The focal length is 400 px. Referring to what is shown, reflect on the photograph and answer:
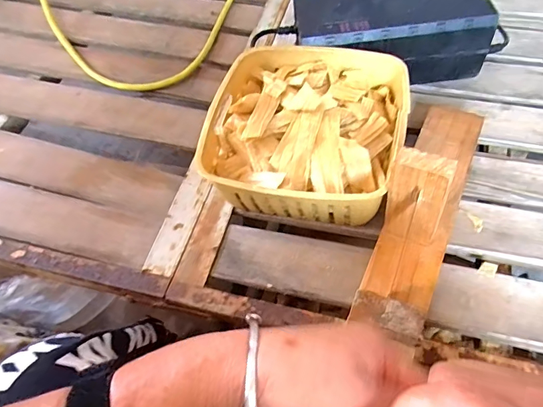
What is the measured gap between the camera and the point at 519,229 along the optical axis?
373mm

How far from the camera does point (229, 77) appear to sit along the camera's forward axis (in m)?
0.425

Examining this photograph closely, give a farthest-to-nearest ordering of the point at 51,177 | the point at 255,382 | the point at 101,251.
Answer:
1. the point at 51,177
2. the point at 101,251
3. the point at 255,382

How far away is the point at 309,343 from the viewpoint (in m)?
0.210

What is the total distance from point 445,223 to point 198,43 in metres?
0.418

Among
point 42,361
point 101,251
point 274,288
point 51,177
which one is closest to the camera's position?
point 42,361

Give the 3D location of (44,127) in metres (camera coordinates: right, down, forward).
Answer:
(-0.513, -0.172, 0.949)

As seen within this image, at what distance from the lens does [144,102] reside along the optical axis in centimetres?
52.0

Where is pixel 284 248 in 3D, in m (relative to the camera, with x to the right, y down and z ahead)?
(0.014, 0.045, 0.403)

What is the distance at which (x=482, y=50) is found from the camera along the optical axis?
0.442 meters

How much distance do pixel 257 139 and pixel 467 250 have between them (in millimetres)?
228

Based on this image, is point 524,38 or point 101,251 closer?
point 101,251

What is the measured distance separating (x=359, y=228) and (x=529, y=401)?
0.794 feet

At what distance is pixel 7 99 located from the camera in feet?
1.775

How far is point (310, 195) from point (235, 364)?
0.175m

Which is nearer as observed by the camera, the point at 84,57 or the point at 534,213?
the point at 534,213

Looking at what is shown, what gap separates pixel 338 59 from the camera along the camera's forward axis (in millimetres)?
427

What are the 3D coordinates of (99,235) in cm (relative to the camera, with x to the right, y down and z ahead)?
(-17.8, 3.4, 43.1)

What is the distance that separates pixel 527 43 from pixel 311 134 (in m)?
0.365

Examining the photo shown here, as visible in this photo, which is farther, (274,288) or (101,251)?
(101,251)

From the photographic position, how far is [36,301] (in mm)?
425

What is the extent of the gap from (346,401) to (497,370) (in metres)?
0.076

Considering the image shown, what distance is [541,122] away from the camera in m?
0.438
